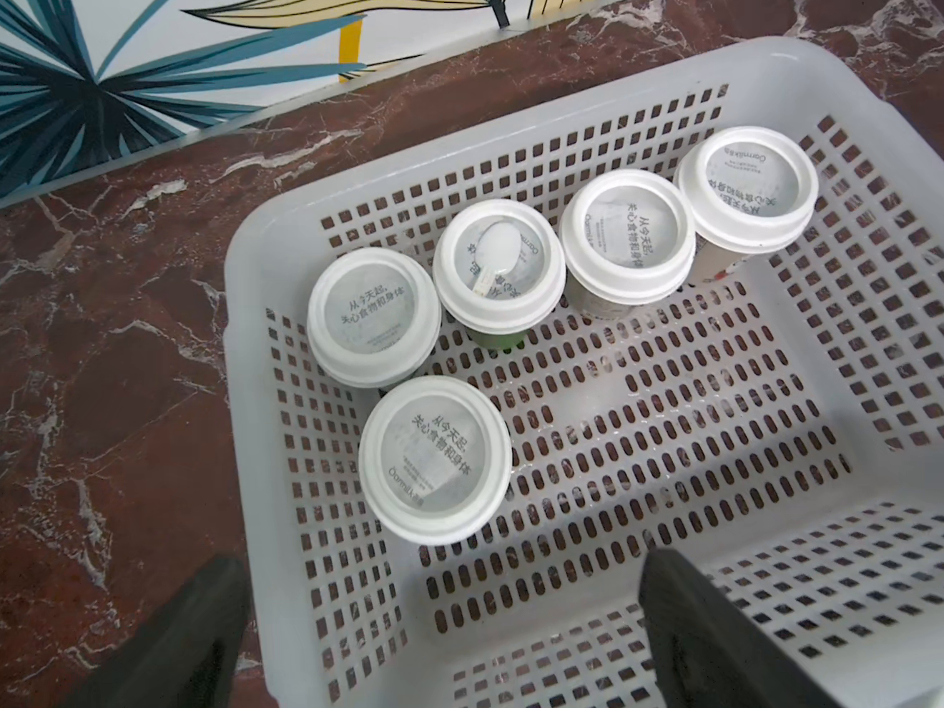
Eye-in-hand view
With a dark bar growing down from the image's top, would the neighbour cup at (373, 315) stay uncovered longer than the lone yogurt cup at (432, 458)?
No

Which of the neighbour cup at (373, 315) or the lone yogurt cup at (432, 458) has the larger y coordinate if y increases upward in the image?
The neighbour cup

